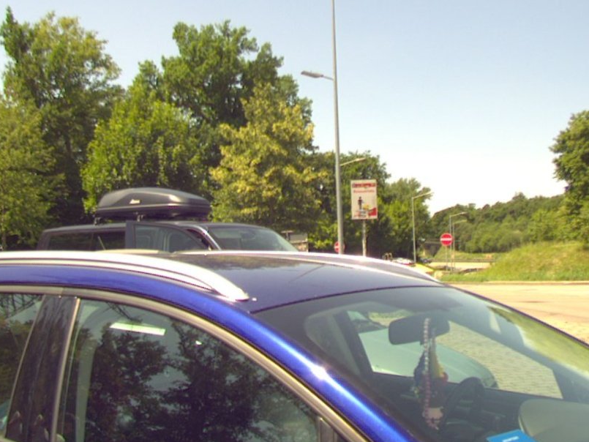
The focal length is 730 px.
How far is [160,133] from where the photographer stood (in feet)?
118

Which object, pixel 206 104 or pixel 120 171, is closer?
pixel 120 171

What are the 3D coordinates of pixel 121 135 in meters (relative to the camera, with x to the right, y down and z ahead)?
(-8.90, -4.23, 36.69)

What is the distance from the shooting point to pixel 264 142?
2372cm

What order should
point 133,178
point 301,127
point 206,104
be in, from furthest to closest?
1. point 206,104
2. point 133,178
3. point 301,127

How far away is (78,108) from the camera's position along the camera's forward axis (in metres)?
50.4

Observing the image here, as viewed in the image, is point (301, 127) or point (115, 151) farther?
point (115, 151)

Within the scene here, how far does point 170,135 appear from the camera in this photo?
36.4 meters

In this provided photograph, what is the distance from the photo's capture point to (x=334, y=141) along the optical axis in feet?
90.6

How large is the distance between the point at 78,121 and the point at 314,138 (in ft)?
107

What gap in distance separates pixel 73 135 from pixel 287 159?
2481 cm

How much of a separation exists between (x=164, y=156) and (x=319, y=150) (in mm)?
12999

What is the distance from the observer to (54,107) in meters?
46.1

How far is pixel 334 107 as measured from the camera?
90.8 ft

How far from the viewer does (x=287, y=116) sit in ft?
82.2

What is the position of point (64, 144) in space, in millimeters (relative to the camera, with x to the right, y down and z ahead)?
(-14509, -4667, 44784)

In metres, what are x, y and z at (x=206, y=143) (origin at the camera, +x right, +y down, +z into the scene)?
(-8.39, -7.13, 68.50)

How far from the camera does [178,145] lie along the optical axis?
3561cm

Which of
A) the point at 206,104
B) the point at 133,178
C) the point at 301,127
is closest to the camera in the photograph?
the point at 301,127

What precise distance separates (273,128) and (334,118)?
3951 mm

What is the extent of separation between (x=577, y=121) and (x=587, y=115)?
2.61 ft

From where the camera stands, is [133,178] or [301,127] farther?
[133,178]

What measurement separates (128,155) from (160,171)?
5.64ft
